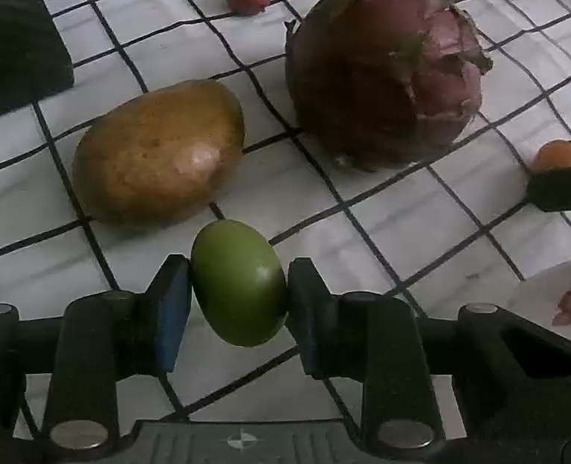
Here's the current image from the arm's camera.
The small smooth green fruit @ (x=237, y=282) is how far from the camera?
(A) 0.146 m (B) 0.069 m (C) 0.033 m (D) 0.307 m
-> A
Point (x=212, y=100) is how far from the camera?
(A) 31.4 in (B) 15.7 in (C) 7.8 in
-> C
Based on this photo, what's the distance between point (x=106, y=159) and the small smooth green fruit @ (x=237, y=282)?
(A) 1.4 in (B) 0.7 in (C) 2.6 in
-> C
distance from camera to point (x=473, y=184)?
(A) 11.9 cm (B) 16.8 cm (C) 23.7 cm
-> C
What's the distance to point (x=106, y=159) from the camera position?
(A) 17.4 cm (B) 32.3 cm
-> A
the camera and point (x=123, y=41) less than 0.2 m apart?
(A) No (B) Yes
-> A
